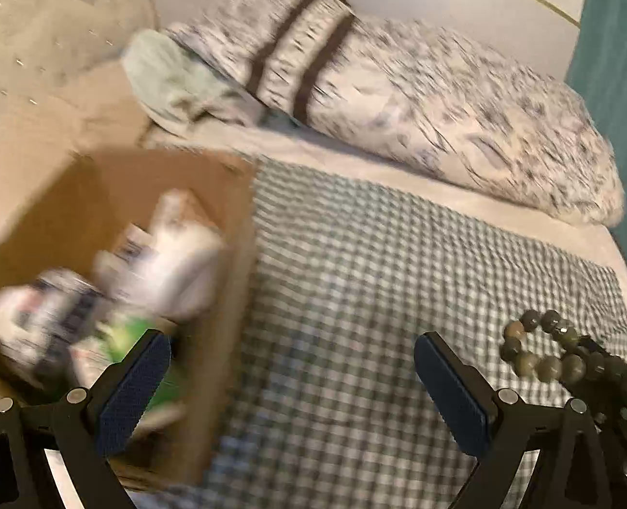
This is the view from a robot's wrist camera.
[INFO] distance from camera to the point at [350, 405] (metres): 0.263
[INFO] the point at [337, 295] depth value (metres): 0.345
[INFO] estimated depth of the point at [466, 263] (metres): 0.401
[INFO] the point at [210, 349] depth estimate (metres): 0.173
[INFO] camera range to the point at [223, 1] (metres): 0.555
[INFO] the point at [493, 81] camera range (metres): 0.538
[INFO] depth of the point at [459, 478] (metres): 0.213
